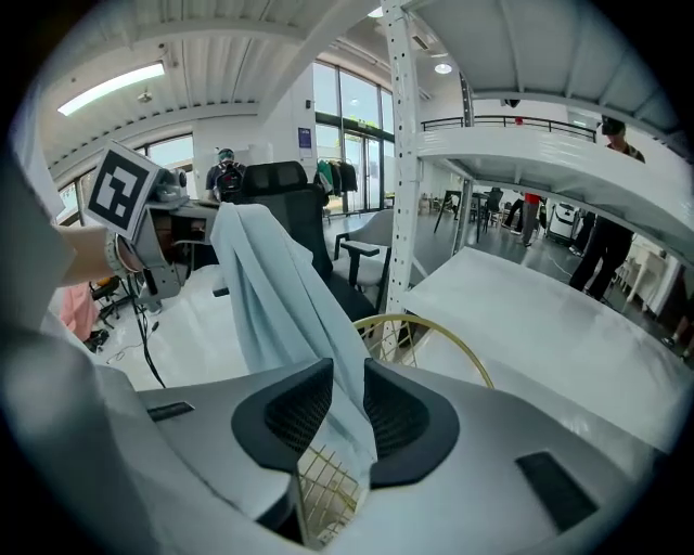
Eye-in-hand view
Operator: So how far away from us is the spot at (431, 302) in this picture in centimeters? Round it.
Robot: 37 cm
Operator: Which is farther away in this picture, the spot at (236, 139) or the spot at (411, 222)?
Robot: the spot at (236, 139)
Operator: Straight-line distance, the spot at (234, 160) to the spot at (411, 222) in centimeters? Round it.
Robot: 299 cm
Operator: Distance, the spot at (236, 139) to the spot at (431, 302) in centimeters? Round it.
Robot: 366 cm
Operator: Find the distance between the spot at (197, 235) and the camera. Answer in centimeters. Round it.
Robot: 12 cm
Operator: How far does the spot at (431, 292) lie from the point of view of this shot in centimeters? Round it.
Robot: 41 cm
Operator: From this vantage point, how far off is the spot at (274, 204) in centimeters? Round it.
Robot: 80 cm
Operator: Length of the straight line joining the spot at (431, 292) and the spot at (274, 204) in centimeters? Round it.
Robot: 84 cm
